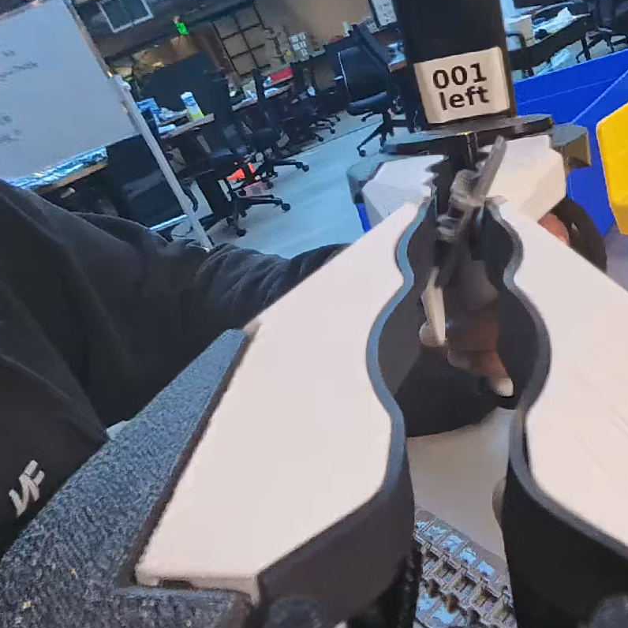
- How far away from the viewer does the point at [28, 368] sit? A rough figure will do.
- 37 centimeters.
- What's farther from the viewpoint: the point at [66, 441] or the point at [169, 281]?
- The point at [169, 281].
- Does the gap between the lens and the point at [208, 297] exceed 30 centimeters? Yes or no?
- Yes.
